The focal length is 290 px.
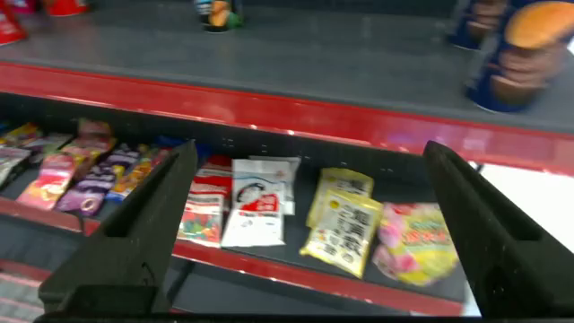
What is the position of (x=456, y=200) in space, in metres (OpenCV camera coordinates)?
(0.057, 0.012, 0.100)

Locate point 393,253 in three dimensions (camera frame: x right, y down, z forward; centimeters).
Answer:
(19.8, 16.9, 56.2)

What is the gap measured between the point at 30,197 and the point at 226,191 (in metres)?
0.52

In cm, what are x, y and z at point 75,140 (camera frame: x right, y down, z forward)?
(-66.1, -7.4, 91.2)

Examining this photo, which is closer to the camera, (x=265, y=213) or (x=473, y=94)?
(x=473, y=94)

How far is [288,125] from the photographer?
33.3 cm

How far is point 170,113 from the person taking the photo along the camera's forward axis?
35.8 centimetres

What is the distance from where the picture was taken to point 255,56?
0.40 m

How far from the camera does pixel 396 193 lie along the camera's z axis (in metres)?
0.76

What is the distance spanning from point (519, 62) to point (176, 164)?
0.31m

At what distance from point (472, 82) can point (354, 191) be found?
45.6 centimetres

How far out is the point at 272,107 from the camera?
0.33 m

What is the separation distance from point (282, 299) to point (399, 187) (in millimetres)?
524

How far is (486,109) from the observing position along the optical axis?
30.5 cm

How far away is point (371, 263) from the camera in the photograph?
63.2 cm

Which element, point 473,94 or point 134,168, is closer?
point 473,94

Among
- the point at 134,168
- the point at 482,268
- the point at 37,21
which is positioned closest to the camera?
the point at 482,268

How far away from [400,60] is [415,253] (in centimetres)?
35.7

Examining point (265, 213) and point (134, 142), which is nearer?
point (265, 213)

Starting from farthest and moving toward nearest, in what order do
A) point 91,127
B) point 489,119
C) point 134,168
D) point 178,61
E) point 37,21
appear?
point 91,127 > point 134,168 > point 37,21 > point 178,61 > point 489,119

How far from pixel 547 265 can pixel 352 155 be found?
0.71 m

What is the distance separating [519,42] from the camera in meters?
0.26

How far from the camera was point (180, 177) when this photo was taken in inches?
4.26
